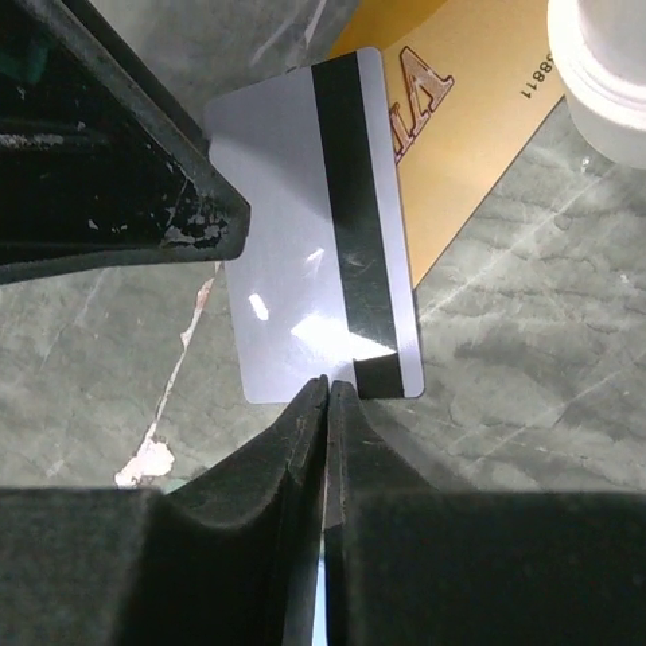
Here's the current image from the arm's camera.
Is the gripper horizontally offset to the right of the orange credit card at (469, 63)? Yes or no? Answer: no
gripper goes 9 centimeters forward, fingertips past the orange credit card at (469, 63)? Yes or no? Answer: yes
Which way must the orange credit card at (469, 63) move to reach the white credit card at (322, 303), left or right? Answer: left
Assuming the white credit card at (322, 303) stays put, should the orange credit card at (469, 63) be carried down or up in the picture to reach it? Answer: down
